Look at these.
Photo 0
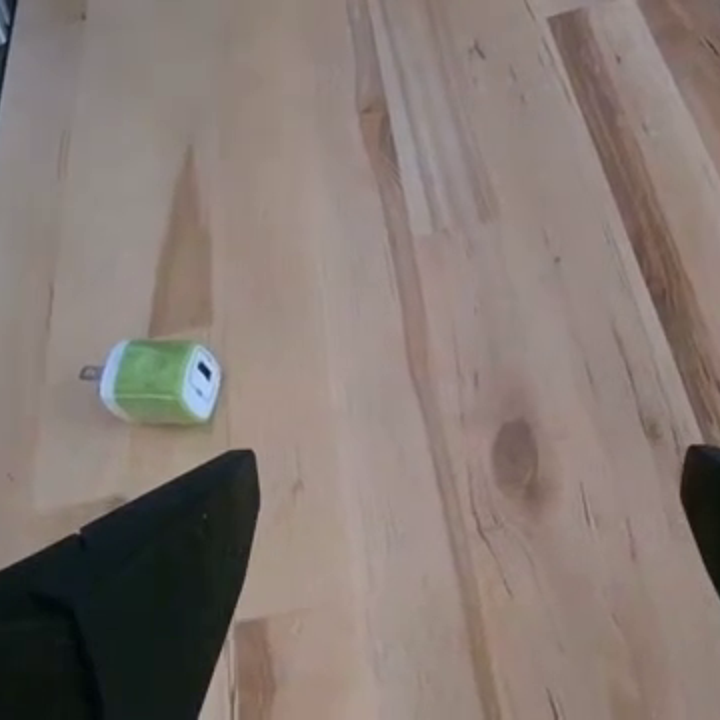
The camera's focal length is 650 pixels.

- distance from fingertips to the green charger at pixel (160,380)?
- Approximately 17.6 centimeters
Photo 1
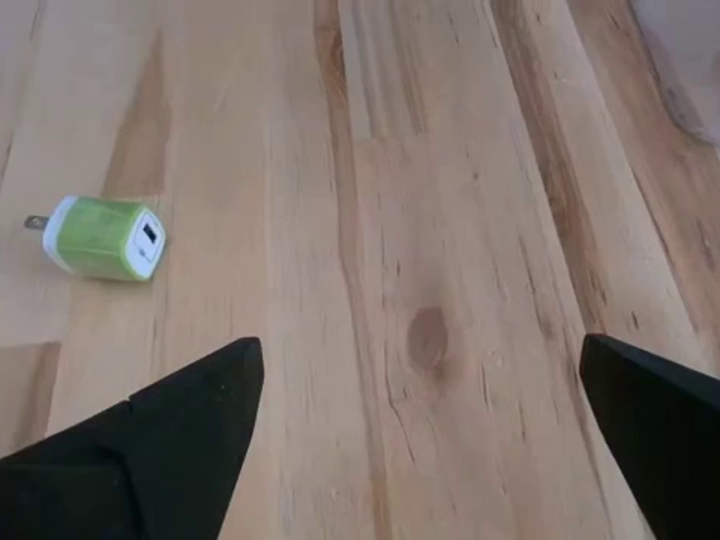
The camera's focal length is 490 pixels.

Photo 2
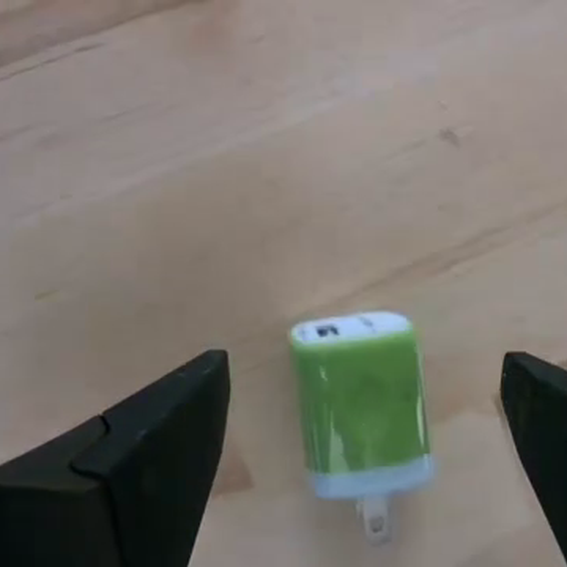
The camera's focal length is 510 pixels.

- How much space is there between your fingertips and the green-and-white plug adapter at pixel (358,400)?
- Approximately 0.5 centimeters
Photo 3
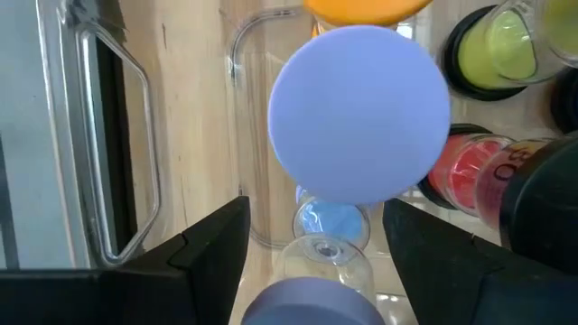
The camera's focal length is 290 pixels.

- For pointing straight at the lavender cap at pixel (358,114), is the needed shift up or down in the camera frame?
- Up
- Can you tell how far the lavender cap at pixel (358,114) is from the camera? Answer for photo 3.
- Approximately 6.7 centimeters
